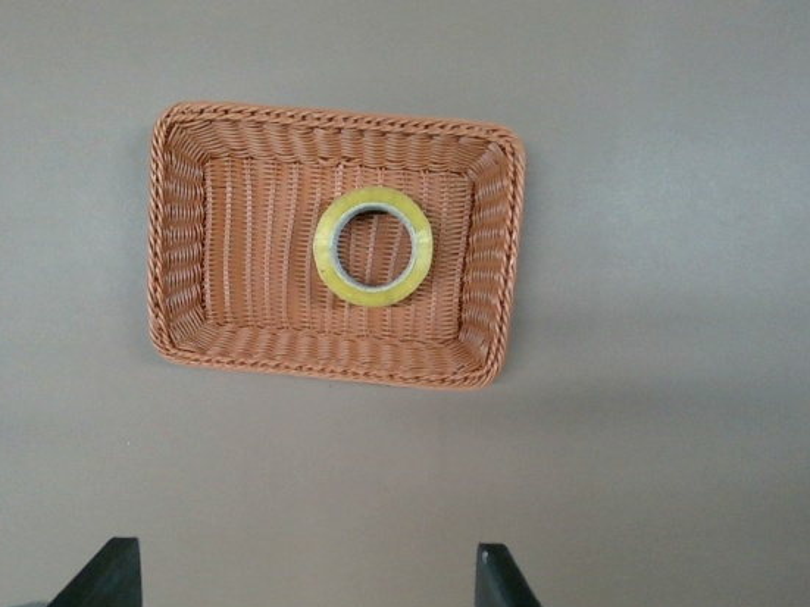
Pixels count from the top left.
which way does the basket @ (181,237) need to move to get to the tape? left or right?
right
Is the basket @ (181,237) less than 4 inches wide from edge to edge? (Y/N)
N
